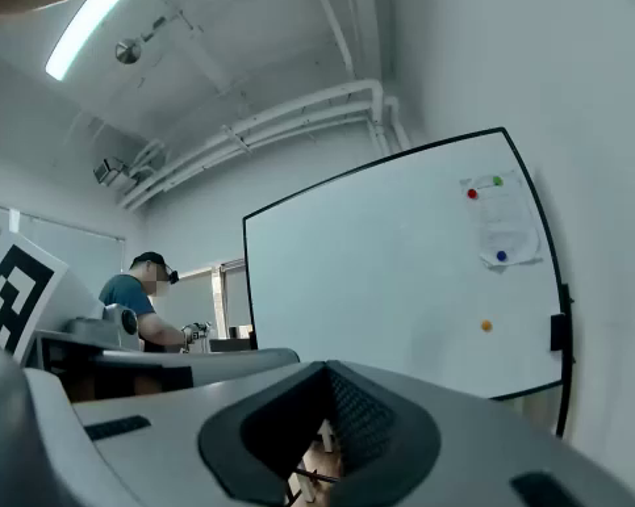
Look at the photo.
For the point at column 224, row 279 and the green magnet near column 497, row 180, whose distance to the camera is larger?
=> Looks like the point at column 224, row 279.
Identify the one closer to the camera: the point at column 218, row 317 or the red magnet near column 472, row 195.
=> The red magnet near column 472, row 195 is closer to the camera.
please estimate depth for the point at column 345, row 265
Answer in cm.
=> About 70.3 cm.
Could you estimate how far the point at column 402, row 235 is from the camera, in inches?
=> Around 24.6 in.
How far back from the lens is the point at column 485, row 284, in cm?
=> About 48.2 cm.
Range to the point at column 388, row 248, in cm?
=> Estimated at 64.0 cm.
